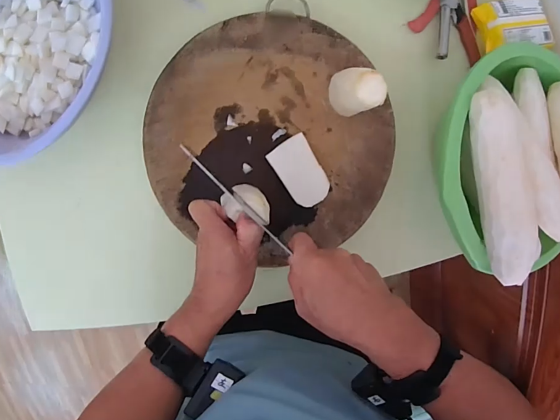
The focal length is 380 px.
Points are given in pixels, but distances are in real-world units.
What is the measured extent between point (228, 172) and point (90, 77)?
20.7 cm

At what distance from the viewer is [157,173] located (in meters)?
0.460

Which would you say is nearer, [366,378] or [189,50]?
[366,378]

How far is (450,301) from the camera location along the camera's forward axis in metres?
1.081

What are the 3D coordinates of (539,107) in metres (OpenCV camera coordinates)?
(0.382, -0.139, 0.450)

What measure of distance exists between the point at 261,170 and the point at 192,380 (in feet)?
0.872

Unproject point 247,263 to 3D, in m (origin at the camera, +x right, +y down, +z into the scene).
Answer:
(-0.032, 0.054, 0.381)

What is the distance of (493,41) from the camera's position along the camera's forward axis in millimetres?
496

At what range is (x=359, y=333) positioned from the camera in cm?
31.7

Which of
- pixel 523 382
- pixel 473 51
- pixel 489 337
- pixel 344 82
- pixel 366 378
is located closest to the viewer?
pixel 366 378

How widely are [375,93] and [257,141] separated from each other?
0.525 ft

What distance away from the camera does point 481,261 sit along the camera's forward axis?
1.474 feet

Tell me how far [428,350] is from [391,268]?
0.883ft

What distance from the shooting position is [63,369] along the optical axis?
3.967 ft

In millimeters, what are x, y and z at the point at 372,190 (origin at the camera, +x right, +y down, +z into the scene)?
(127, -25, 513)

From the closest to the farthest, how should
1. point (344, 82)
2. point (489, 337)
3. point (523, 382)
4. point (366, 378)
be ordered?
point (366, 378) → point (344, 82) → point (523, 382) → point (489, 337)

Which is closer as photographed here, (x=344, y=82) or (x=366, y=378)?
(x=366, y=378)

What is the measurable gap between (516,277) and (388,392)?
0.760 ft

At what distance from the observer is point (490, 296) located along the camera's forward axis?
2.824 feet

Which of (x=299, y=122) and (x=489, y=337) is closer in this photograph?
(x=299, y=122)

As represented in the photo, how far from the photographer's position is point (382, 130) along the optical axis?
49.9 cm

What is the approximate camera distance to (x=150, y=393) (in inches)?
11.93

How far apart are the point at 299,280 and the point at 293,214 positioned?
15.7 centimetres
